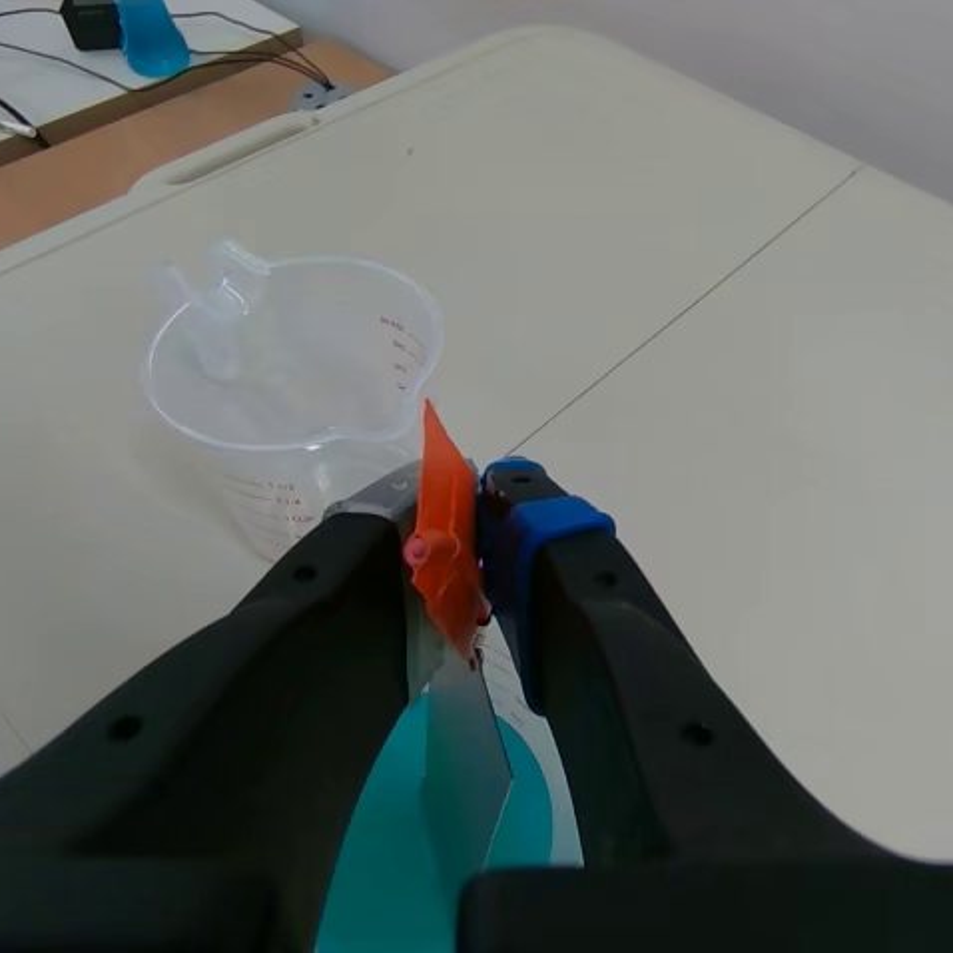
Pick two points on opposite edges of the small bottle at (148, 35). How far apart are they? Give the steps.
True size ~ 6.2 cm
Edges: (123, 39), (180, 32)
Size in the image = sqrt((180 - 123)**2 + (39 - 32)**2) = 57 px
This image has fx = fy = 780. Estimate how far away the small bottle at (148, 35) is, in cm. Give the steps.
Depth = focal length * true size / size in the image = 780 * 6.2 / 57 = 84.8 cm
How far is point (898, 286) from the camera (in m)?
0.41
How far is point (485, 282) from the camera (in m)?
0.40
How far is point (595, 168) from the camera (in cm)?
46.2
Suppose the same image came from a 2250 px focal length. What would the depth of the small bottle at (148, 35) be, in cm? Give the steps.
Depth = focal length * true size / size in the image = 2250 * 6.2 / 57 = 244.7 cm
